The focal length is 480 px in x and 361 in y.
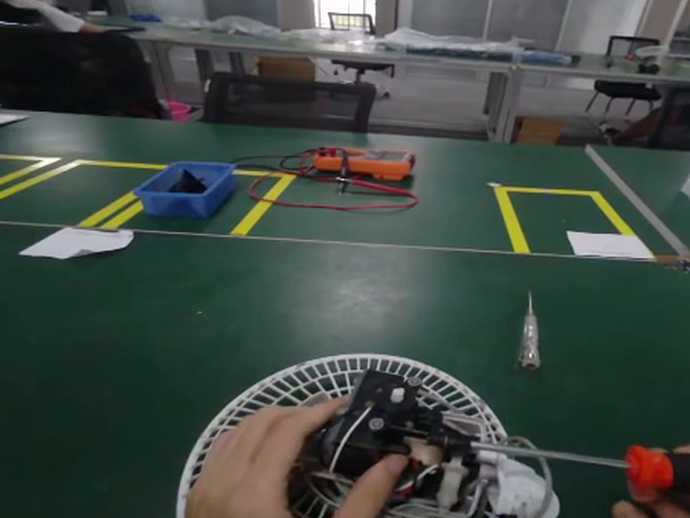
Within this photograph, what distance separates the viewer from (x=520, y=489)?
0.27 metres

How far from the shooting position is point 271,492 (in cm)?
25.5

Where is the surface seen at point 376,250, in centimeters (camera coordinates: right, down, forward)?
(4.4, -1.7, 63.1)

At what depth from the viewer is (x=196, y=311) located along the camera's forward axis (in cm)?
53.8

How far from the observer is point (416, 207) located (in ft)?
2.51

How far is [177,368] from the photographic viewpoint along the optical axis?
47.7cm

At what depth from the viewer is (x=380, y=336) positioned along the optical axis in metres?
0.48

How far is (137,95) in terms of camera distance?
1.90 m

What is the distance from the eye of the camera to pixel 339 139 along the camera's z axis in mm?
1217

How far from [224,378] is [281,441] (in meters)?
0.20

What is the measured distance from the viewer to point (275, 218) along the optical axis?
2.391 ft

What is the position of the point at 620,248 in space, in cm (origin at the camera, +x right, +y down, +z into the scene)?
(38.3, -1.8, 61.8)

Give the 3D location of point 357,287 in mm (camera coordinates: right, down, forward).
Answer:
(18, 40, 561)
